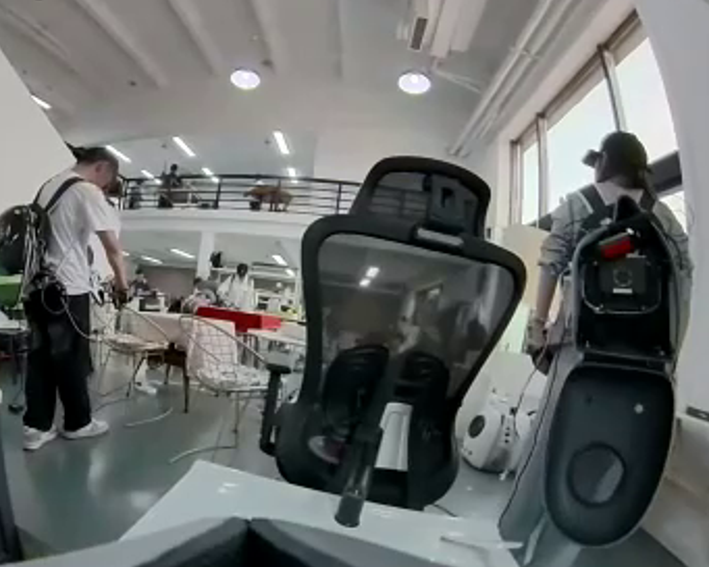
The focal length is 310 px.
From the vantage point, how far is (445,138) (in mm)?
6033

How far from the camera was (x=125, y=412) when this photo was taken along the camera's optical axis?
153.5 centimetres

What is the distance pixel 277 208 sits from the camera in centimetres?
610.1

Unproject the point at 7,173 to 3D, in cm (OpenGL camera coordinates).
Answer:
(-347.0, 151.1, -207.2)

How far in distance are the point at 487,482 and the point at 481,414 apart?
49.8 cm

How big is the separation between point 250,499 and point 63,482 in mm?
1116

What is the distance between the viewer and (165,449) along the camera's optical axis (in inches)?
49.66

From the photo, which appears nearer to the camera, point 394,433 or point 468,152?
point 394,433

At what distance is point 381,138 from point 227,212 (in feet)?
10.491

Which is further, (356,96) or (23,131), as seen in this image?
(356,96)

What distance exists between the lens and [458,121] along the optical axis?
5.907m

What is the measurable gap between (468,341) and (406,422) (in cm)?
24.4

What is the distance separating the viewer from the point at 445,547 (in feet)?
1.386

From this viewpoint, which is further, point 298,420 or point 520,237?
point 520,237

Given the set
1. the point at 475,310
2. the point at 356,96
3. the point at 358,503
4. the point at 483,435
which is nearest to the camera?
the point at 358,503

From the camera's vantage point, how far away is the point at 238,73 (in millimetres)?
5087

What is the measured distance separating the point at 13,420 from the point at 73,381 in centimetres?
60.0

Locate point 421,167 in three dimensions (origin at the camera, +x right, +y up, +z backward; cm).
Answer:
(14.2, 24.1, -68.4)

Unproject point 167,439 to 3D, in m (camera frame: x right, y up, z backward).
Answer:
(-1.019, -0.856, -1.379)

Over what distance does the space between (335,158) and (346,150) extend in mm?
244

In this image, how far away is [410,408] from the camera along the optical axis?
67.6 centimetres

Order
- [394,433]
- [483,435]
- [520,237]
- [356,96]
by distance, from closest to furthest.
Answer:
[394,433] < [483,435] < [520,237] < [356,96]

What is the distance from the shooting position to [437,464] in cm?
73.9
